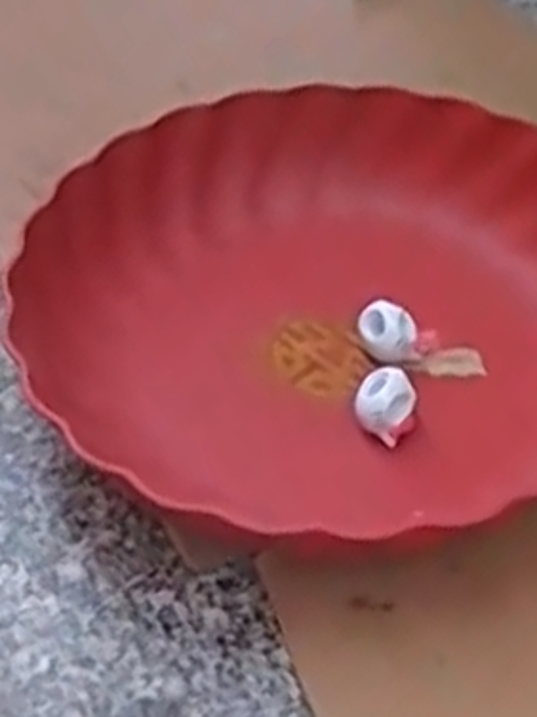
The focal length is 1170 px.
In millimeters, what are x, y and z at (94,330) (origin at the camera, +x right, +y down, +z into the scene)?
(-68, -11, 456)

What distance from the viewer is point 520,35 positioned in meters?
0.664

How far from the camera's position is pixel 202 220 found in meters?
0.521

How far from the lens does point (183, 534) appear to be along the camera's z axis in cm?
41.6

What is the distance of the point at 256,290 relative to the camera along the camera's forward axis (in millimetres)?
511

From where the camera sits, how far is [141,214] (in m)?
0.508

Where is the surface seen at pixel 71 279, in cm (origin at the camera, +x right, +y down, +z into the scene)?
(-7.9, -3.1, 46.6)

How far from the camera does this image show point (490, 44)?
658 millimetres

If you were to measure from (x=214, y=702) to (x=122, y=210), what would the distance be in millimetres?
221

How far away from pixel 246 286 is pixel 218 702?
0.646 ft

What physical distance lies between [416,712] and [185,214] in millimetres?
245

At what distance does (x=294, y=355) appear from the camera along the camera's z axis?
0.474 m

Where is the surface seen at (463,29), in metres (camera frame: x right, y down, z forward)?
(0.111, -0.187, 0.669)

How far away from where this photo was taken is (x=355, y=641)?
0.385 metres

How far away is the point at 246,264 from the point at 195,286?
0.029 metres

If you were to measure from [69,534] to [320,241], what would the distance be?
18.6cm

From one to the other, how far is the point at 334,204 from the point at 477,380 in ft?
0.382

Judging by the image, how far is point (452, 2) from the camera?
27.01 inches
